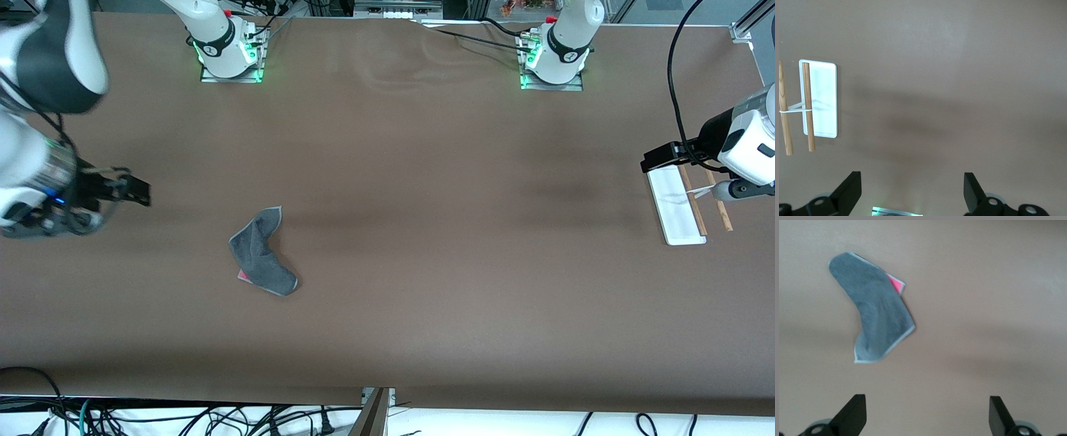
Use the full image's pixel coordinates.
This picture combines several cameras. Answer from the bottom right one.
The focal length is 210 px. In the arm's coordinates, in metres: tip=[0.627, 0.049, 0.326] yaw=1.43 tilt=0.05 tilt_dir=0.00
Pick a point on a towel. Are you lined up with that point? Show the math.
Towel: pixel (877, 312)
Where the gripper would land: (936, 325)
Gap right in the picture ≈ -0.125 m
Gap up in the picture ≈ 0.038 m
Picture right, in the arm's axes = (cos(yaw), sin(yaw)) = (cos(1.43), sin(1.43)) = (0.140, 0.990)
Picture up, in the arm's axes = (-sin(yaw), cos(yaw)) = (-0.990, 0.140)
Move = gap right · picture right + gap up · picture up = -0.125 · (0.140, 0.990) + 0.038 · (-0.990, 0.140) = (-0.055, -0.118) m
New position = tip + move = (0.627, 0.049) + (-0.055, -0.118) = (0.572, -0.069) m
Distance to move = √((-0.055)² + (-0.118)²) = 0.130 m
Lined up (within 0.02 m)? 0.130 ≥ 0.02, so no
